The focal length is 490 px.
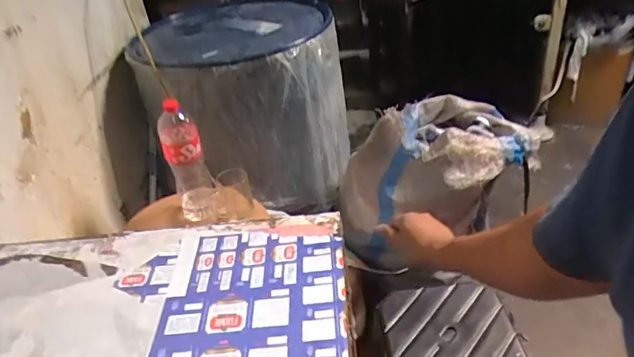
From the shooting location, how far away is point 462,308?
3.438 feet

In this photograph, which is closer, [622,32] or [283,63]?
[283,63]

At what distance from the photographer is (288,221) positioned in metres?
0.807

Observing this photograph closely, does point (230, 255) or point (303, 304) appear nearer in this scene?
point (303, 304)

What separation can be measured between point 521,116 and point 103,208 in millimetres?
1863

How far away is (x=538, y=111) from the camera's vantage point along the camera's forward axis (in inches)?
91.48

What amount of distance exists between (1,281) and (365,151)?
834 mm

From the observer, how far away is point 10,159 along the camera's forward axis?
3.100 feet

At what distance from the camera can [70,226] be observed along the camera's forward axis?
1103 mm

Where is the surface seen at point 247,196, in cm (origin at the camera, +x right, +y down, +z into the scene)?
(-17.1, 4.3, 120.5)

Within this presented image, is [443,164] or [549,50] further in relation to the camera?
[549,50]

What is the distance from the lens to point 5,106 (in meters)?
0.956

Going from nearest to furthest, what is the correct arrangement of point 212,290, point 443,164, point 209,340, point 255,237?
point 209,340
point 212,290
point 255,237
point 443,164

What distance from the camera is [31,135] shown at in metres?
1.016

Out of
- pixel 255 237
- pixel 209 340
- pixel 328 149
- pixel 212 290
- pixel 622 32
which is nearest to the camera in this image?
pixel 209 340

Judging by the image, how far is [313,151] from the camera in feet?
4.425

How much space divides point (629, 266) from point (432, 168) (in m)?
0.921

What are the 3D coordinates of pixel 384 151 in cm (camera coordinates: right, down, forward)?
(18.3, -7.2, 132.3)

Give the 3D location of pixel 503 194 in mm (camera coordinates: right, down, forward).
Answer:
(701, 59, 1850)

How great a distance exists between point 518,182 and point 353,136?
97.9 cm

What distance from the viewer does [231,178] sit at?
3.953 ft

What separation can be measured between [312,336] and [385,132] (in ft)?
2.526

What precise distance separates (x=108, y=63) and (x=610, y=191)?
1390 mm
